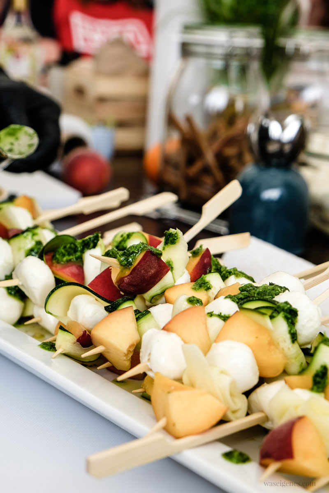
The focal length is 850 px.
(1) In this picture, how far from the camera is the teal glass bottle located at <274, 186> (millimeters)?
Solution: 837 millimetres
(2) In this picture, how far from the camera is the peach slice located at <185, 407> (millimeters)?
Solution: 490 millimetres
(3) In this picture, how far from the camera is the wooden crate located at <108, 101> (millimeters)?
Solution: 1347 millimetres
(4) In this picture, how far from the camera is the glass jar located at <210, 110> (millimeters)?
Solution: 971 millimetres
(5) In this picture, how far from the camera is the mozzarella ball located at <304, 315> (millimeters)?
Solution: 532 millimetres
